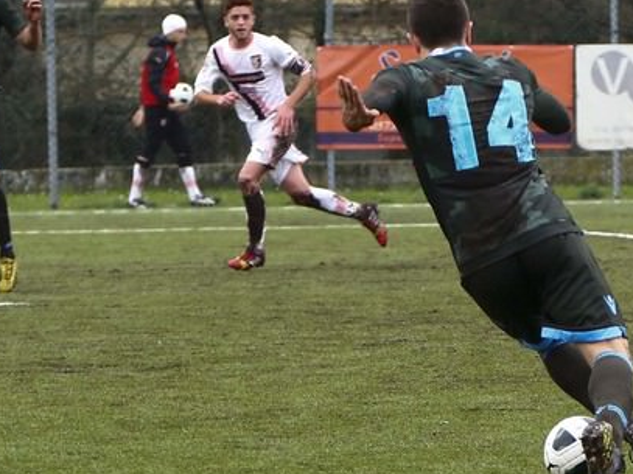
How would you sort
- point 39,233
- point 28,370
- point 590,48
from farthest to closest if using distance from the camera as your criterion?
1. point 590,48
2. point 39,233
3. point 28,370

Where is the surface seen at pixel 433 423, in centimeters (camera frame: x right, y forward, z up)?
(47, 960, -75)

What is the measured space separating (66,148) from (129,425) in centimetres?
1960

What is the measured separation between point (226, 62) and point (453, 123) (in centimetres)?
1080

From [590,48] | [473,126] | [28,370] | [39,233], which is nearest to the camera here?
[473,126]

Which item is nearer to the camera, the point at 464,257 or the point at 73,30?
the point at 464,257

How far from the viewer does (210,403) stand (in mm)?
10391

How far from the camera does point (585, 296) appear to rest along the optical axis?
7.77 metres

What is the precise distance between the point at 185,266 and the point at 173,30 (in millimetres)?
9480

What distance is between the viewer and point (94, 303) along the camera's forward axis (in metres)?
15.3

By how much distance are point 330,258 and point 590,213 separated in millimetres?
5958

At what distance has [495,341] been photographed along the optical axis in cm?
1266

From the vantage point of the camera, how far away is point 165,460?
877cm

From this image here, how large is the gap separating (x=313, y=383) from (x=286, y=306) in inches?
147

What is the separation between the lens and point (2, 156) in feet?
93.7

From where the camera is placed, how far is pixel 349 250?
1961 cm

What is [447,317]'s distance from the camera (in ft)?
45.9

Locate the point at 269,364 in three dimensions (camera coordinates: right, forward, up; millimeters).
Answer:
(-230, 11776, -630)

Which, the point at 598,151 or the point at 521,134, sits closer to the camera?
the point at 521,134

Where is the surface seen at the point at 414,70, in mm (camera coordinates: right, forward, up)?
(319, 7746, 542)

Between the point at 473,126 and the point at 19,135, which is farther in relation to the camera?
the point at 19,135

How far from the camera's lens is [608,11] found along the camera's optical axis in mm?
27545

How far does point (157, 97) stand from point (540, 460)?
19681mm
